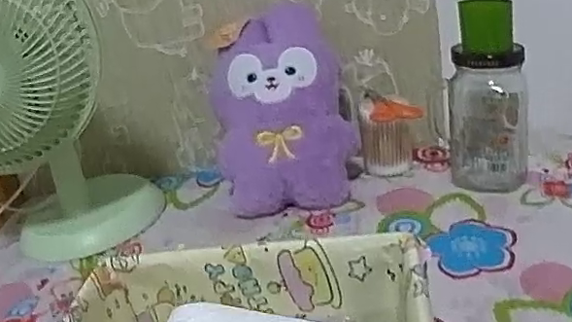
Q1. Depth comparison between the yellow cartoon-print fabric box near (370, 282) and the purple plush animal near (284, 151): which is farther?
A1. purple plush animal

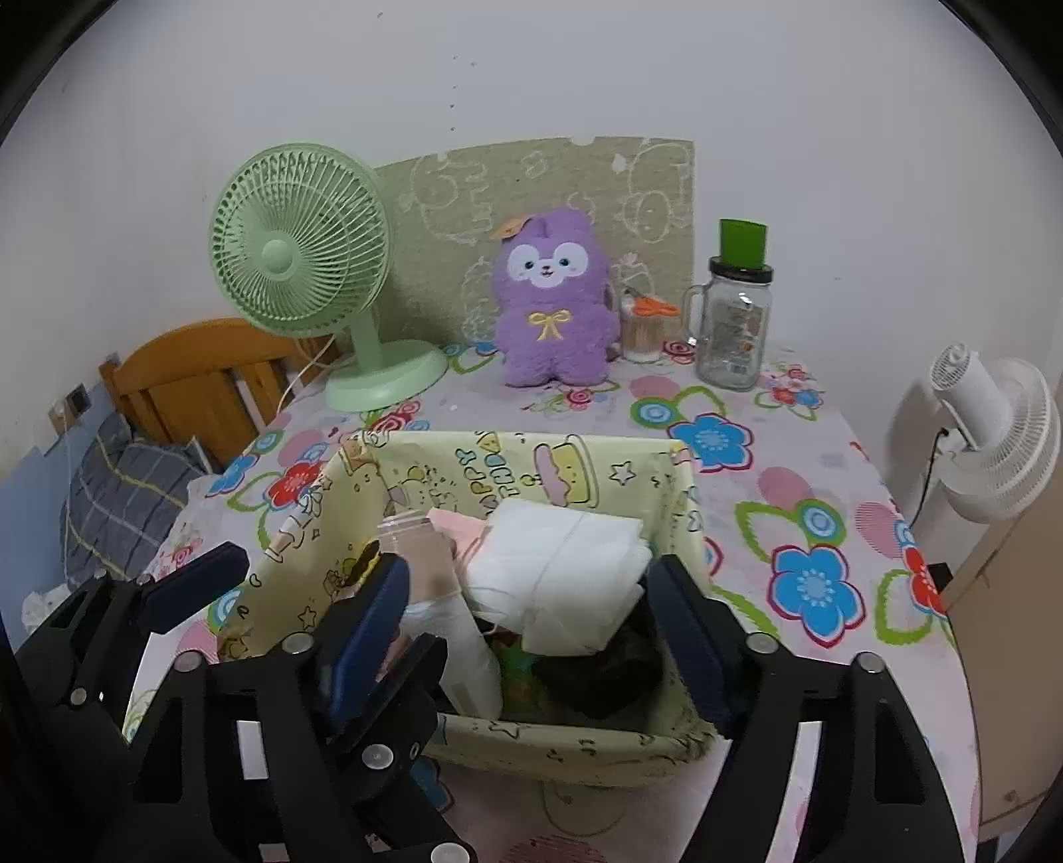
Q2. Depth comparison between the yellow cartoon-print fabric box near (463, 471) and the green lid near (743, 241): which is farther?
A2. green lid

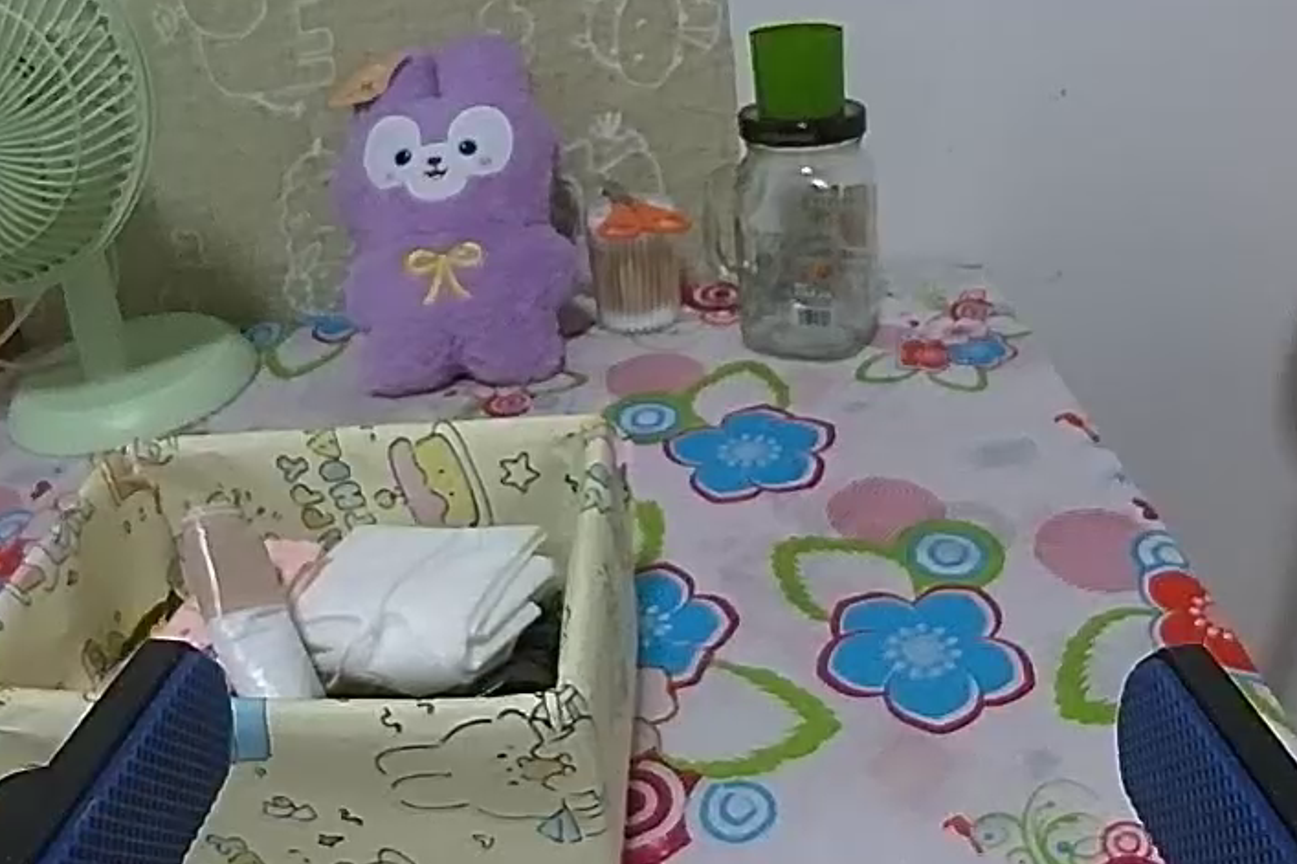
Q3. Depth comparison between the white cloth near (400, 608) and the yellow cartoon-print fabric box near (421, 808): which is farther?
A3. white cloth

